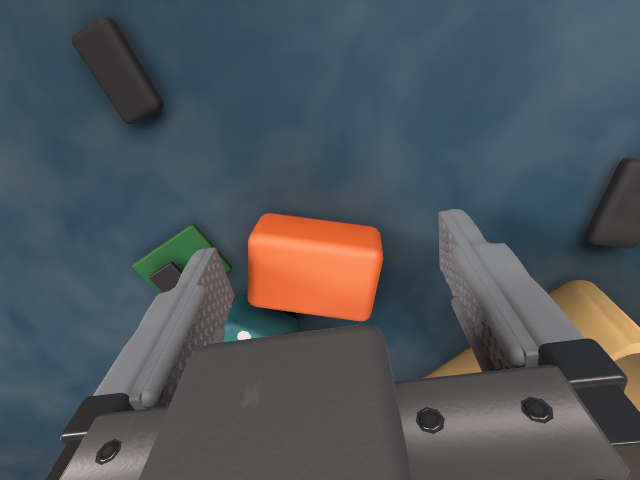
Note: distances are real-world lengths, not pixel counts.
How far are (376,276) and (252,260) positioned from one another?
0.055 meters

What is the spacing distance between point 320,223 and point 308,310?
0.041 m

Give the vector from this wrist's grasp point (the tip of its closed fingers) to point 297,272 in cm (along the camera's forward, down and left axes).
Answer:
(0.0, 0.7, 1.4)

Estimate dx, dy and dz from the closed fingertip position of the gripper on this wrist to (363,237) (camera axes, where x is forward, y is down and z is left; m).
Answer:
(0.004, -0.008, -0.016)

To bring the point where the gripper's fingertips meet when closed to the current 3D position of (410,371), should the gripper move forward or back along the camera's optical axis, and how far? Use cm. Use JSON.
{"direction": "forward", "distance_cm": 6.2}

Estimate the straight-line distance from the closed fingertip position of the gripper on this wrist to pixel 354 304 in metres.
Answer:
0.026

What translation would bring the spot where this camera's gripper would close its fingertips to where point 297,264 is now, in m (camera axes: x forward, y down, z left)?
(-0.002, 0.003, 0.014)

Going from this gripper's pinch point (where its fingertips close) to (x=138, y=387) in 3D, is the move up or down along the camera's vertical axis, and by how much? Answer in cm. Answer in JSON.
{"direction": "down", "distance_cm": 3.2}

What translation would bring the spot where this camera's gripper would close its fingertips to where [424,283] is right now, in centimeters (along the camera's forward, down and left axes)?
(3.2, 1.6, -5.2)

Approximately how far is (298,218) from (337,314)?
1.93 inches

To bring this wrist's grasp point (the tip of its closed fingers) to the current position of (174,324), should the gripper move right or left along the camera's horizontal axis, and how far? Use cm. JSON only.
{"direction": "left", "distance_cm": 5.1}

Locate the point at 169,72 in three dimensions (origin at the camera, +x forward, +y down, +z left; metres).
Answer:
(0.153, -0.072, 0.064)

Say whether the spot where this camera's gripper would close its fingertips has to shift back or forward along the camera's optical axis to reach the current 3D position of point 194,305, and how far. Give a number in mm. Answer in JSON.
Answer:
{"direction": "back", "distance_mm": 34}

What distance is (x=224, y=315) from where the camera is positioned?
0.153 m

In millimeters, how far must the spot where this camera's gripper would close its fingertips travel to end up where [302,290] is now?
20

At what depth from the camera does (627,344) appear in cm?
13.8

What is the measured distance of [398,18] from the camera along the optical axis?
13.7cm

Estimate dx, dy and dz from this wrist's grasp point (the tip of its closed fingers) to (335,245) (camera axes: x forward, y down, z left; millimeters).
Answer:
(-5, -5, -3)

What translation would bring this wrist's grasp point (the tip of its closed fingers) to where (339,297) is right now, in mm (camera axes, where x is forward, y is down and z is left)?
(4, 19, -5)

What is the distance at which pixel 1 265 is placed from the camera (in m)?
0.210
